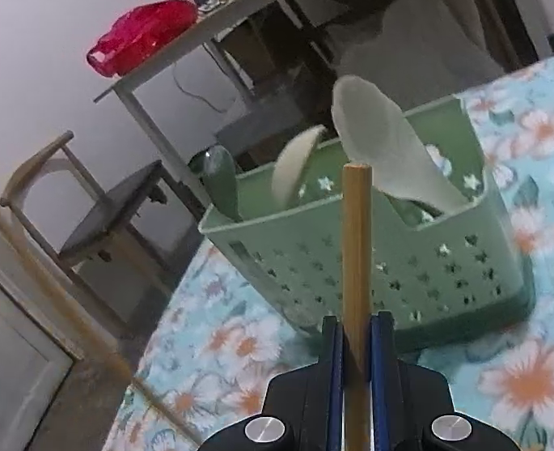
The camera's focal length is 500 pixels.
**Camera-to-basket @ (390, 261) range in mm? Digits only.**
280

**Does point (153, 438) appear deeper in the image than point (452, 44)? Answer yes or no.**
no

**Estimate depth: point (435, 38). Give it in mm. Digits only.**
1431

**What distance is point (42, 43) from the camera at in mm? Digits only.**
1771

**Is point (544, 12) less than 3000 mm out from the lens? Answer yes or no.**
yes

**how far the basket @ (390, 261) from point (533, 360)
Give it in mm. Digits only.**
104

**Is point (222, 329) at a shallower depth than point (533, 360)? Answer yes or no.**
no

